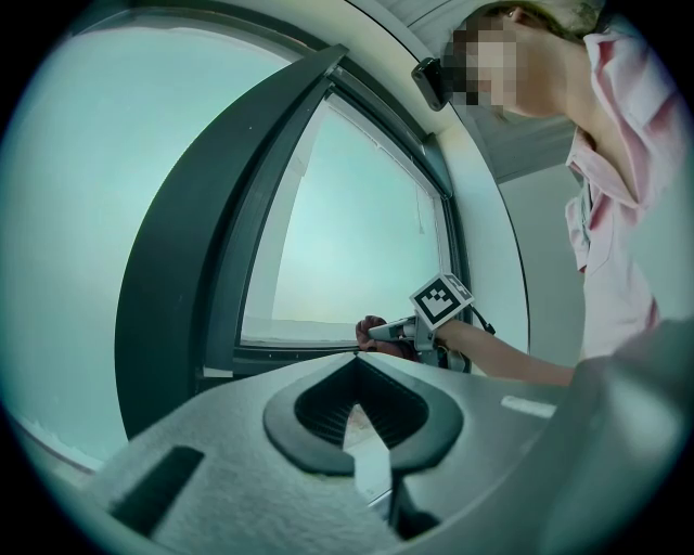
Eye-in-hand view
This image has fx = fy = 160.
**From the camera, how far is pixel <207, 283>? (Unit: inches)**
Approx. 5.3 inches.

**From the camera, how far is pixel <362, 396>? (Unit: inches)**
Approx. 3.6 inches.

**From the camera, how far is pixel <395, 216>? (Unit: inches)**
Approx. 21.1 inches.

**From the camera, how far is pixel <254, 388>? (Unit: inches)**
Approx. 2.4 inches.

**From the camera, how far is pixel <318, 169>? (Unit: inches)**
Approx. 14.0 inches.

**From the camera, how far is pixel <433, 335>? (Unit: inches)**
Approx. 8.7 inches.

